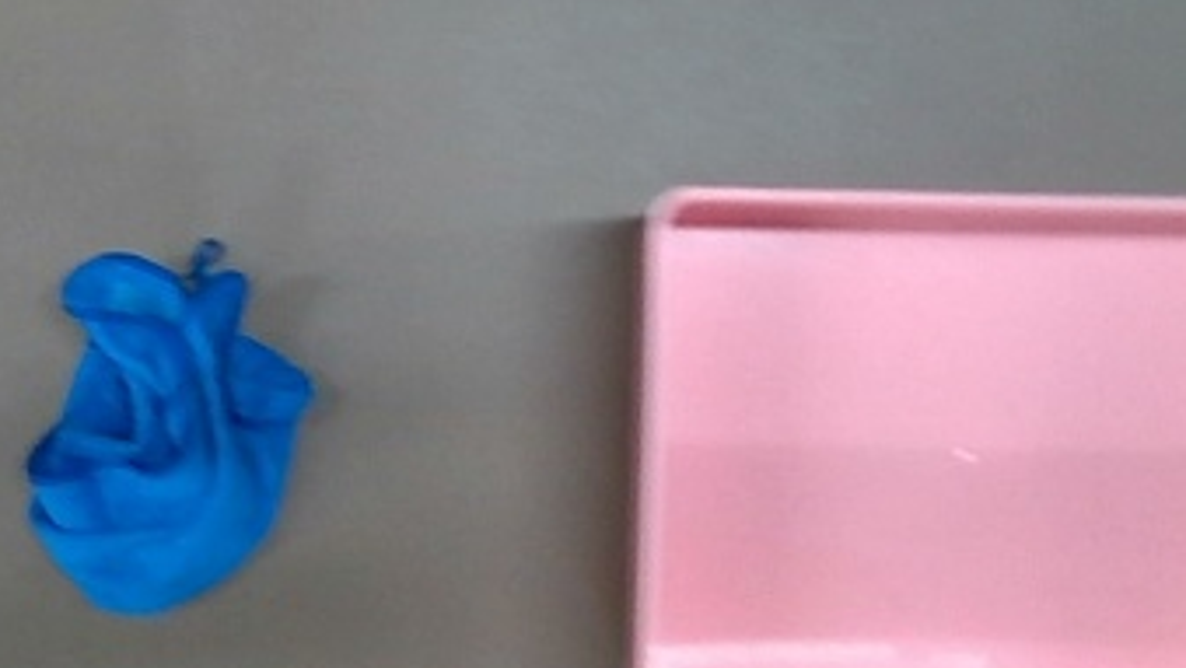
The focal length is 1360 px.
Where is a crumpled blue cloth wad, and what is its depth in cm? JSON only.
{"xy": [162, 435], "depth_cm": 58.3}
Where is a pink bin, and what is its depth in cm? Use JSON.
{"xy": [1058, 498], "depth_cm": 61.7}
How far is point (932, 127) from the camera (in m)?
0.592
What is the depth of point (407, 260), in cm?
60.2
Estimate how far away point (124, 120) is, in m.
0.593
